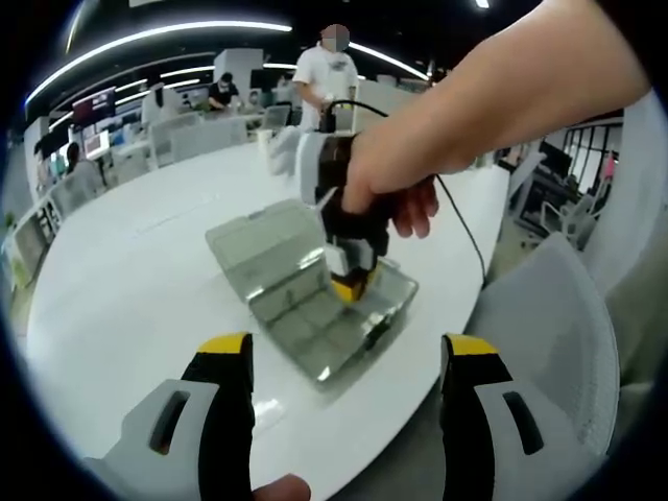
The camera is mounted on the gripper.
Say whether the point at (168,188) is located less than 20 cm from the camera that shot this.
no
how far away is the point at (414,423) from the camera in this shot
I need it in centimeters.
16.1 cm
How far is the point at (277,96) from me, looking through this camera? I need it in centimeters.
300.3 cm
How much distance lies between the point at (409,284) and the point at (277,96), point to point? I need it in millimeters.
3897 mm
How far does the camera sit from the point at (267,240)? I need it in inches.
11.5 in
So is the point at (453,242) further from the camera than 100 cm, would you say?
no
